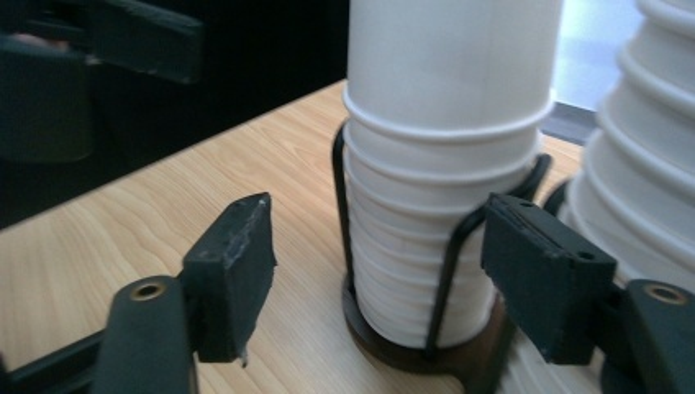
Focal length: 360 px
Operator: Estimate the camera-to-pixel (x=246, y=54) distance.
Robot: Close to 112.4 cm.
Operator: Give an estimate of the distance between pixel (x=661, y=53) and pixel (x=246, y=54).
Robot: Roughly 118.9 cm.
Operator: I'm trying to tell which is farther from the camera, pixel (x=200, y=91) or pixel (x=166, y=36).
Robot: My answer is pixel (x=200, y=91).
